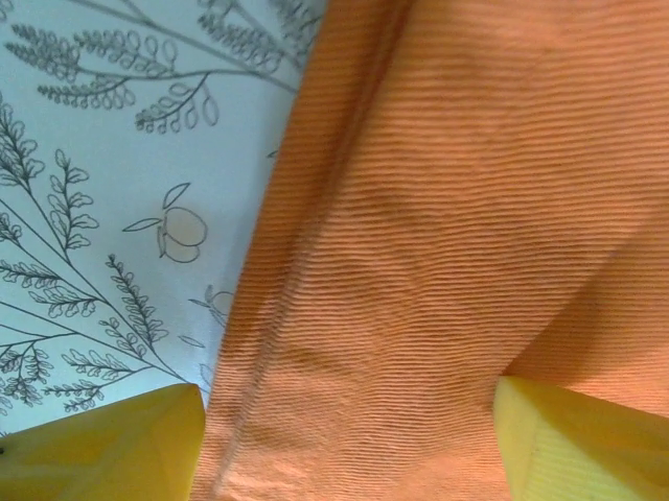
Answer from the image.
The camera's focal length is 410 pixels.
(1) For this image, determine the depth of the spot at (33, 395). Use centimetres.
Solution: 11.5 cm.
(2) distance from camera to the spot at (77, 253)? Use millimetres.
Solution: 91 mm.
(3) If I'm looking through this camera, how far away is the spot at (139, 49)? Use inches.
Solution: 2.8 in.
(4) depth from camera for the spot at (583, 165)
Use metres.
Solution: 0.072 m.
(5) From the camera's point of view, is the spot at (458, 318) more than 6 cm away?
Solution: Yes.
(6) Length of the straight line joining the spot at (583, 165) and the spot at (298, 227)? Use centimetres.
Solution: 5.4 cm.
